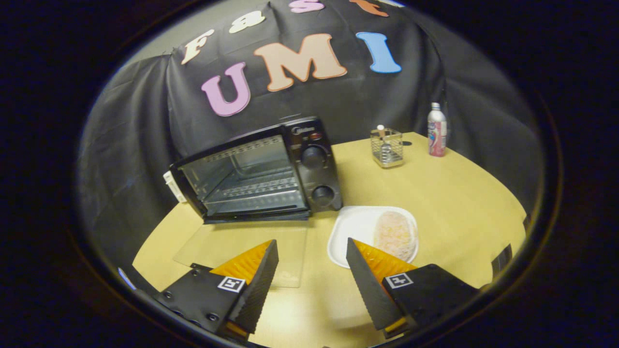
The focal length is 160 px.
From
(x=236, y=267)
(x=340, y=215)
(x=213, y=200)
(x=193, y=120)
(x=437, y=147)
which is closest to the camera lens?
(x=236, y=267)

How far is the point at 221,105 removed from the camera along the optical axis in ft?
2.013

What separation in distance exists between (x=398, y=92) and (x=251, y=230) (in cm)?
83.3

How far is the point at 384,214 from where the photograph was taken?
0.849 feet

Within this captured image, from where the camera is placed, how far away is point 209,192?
341 mm

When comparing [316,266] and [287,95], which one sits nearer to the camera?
[316,266]

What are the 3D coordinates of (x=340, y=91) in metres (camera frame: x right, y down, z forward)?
(0.121, -0.443, 0.580)

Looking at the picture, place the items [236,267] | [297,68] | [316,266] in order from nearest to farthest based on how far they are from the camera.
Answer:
[236,267], [316,266], [297,68]

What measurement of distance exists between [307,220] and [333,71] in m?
0.672

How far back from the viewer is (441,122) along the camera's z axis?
0.323 meters

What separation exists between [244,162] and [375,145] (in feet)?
1.392

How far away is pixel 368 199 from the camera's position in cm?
32.4

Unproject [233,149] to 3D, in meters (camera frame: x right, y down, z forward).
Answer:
(-0.128, -0.058, 0.228)

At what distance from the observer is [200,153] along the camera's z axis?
230 millimetres

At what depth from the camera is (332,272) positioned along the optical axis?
0.189 meters

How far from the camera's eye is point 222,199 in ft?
1.130

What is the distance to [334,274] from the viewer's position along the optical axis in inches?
7.30

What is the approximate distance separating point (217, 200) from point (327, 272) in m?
0.310

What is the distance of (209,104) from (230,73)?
0.220m

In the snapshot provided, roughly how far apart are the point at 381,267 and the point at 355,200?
0.825ft

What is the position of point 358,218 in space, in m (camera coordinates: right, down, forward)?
(0.082, 0.079, 0.273)

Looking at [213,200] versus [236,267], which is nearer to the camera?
[236,267]
